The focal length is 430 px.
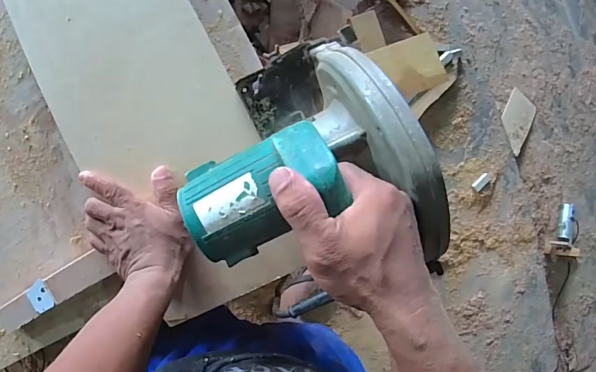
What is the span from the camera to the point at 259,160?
36.6 cm

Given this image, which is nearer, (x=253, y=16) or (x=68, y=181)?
(x=68, y=181)

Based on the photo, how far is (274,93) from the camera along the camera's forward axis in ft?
1.524

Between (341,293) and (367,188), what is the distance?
0.072 metres

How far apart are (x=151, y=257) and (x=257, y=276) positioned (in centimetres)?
12.4

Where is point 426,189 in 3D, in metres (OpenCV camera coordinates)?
(0.094, 0.000, 0.304)

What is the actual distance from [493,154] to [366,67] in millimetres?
1140

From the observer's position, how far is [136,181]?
45.4 centimetres

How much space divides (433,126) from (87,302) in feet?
3.634

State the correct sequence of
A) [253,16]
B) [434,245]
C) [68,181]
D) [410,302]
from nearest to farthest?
1. [410,302]
2. [434,245]
3. [68,181]
4. [253,16]

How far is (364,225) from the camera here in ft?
0.867

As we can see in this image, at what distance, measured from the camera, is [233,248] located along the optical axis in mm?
371

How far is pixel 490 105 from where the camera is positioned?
130.3cm

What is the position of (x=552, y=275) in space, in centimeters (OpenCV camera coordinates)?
(105.8, 31.3, 149.7)

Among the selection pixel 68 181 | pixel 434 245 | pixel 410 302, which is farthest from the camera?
pixel 68 181

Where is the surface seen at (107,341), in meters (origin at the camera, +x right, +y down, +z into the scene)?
(-0.158, 0.124, 0.308)

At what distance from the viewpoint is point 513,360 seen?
1.418 meters

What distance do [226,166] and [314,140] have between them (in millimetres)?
110

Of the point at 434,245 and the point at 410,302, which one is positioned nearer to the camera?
the point at 410,302

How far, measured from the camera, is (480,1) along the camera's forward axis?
1414mm

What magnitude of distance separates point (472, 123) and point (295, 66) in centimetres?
103.9

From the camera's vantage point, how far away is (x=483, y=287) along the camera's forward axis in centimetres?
133.9

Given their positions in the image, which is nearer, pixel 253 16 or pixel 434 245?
pixel 434 245
